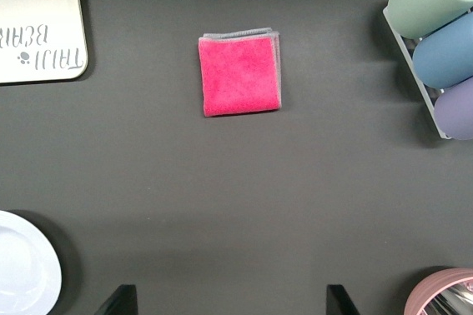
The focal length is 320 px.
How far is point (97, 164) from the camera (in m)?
0.544
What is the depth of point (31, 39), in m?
0.510
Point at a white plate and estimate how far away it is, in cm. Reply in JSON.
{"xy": [19, 268], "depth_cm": 57.3}
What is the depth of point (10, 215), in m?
0.529
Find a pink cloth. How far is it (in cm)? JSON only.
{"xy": [239, 62], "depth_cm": 49.0}
